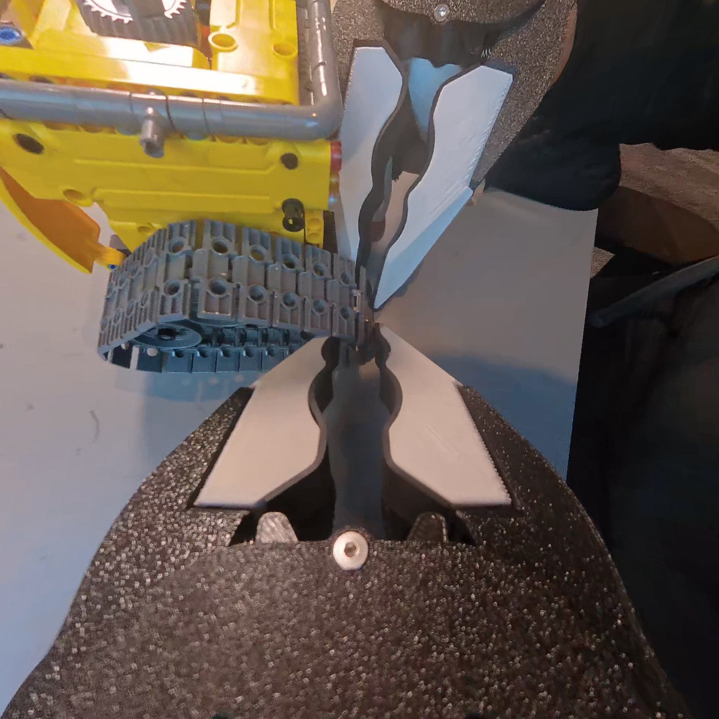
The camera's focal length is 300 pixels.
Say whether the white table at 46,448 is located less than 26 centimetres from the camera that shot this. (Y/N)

Y

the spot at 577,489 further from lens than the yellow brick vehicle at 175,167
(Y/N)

Y

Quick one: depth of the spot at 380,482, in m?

0.165 metres

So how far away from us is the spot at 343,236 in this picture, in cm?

14.0 centimetres

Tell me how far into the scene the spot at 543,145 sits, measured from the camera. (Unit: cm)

24.0 centimetres

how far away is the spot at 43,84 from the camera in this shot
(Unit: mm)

67 millimetres

